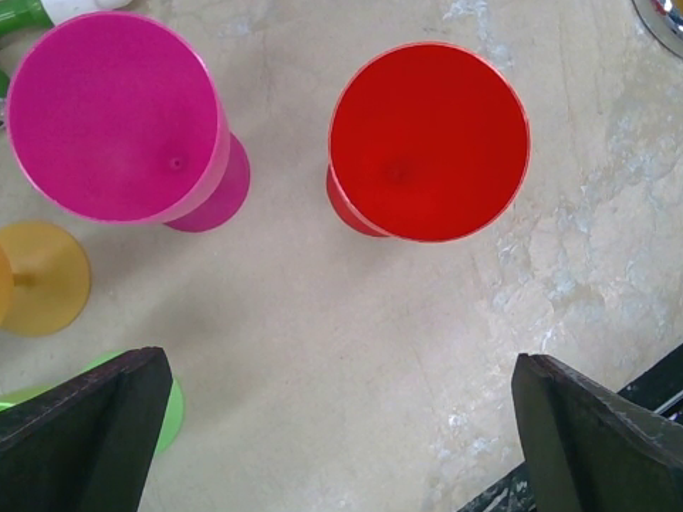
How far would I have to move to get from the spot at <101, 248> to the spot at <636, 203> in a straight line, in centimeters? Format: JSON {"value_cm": 36.9}
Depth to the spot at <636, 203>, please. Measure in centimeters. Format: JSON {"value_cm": 42.3}
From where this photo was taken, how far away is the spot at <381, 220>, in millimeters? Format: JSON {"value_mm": 266}
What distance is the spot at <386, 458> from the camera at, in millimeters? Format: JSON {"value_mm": 416}
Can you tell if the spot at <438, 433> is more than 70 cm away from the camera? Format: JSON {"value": false}
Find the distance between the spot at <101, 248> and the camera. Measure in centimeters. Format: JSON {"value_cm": 40.8}
